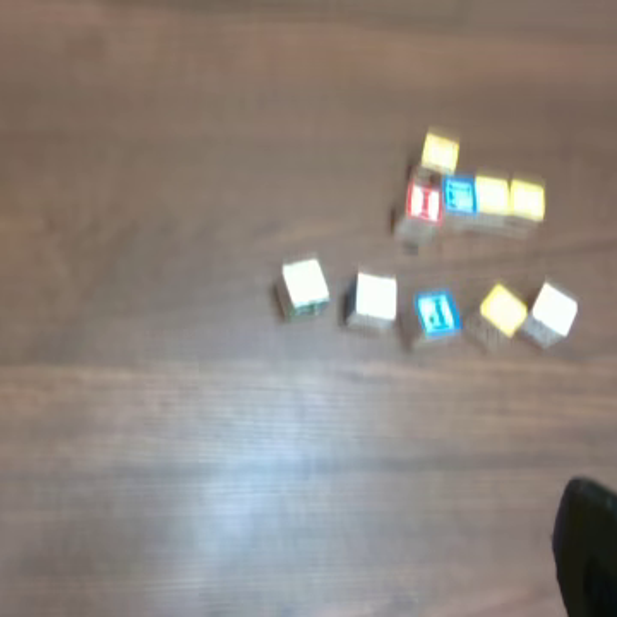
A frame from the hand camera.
With x increasing rightward in the image, would sorting the list [the O-faced cube seen at x=300, y=285, the blue block seen at x=437, y=316] by descending x leave it unchanged?

no

Hauling the blue block seen at x=437, y=316 over to the O-faced cube seen at x=300, y=285, which side of the blue block seen at x=437, y=316 is the leading side, right or left?

left

